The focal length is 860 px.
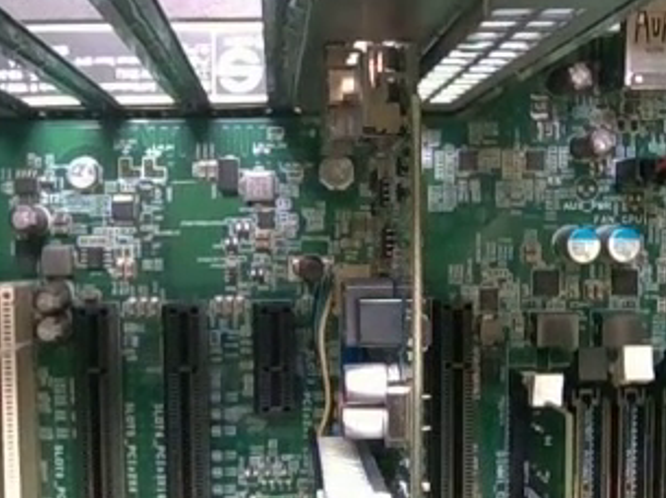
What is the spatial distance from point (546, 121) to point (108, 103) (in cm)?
10.1

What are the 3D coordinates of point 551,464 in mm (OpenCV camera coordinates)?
(49, 49, 196)

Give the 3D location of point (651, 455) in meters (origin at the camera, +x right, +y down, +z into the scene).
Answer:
(0.075, 0.049, 0.206)

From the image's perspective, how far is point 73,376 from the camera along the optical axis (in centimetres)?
19.8

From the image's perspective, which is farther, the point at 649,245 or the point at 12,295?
the point at 649,245

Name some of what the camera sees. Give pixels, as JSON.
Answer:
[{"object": "gpu", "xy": [363, 461]}]

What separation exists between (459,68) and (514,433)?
9.6 cm

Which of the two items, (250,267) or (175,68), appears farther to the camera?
(250,267)

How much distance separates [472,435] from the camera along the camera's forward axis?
204 mm

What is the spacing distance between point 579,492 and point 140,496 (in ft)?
0.34

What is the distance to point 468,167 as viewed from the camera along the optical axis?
8.05 inches

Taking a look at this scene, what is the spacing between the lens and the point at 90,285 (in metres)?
0.20

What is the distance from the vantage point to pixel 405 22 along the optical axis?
0.12 meters

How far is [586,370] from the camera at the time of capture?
0.19m

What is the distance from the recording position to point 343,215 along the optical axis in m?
0.20

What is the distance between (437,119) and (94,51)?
0.08 meters

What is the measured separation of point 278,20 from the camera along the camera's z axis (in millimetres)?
114
